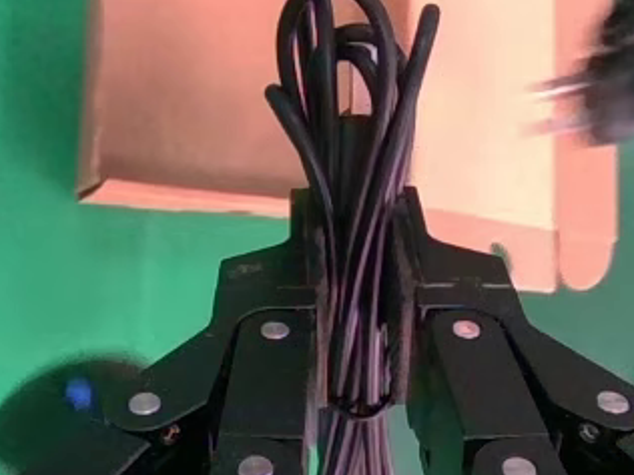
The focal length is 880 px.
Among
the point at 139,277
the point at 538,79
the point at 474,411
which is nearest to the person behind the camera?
the point at 474,411

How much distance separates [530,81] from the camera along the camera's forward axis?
2.045 feet

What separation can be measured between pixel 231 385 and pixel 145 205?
0.39 meters

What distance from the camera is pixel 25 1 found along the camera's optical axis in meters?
0.47

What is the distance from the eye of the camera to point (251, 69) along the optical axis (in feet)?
1.72

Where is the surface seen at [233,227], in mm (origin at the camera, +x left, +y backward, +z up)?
(49, -513, 6)

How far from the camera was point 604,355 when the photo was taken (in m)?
0.65

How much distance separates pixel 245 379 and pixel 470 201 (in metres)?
0.50

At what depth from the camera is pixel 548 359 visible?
0.11 m

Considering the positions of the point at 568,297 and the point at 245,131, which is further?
the point at 568,297

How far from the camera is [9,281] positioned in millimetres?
453

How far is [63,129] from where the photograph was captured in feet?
1.54

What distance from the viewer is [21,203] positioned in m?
0.46

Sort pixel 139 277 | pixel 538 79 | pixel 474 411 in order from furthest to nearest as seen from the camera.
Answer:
pixel 538 79 → pixel 139 277 → pixel 474 411

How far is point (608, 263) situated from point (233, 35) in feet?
1.08

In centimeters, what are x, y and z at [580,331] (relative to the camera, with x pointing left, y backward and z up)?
(-19.0, -63.7, -6.8)

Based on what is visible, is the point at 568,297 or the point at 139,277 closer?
the point at 139,277

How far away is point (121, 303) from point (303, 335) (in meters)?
0.38

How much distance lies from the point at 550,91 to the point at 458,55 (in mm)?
82

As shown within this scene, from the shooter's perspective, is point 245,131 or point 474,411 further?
point 245,131

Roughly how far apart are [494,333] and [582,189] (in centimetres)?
55.6

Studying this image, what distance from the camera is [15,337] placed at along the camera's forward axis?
0.45 meters

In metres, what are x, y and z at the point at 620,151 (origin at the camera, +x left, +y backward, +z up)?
(-0.231, -0.666, 0.066)
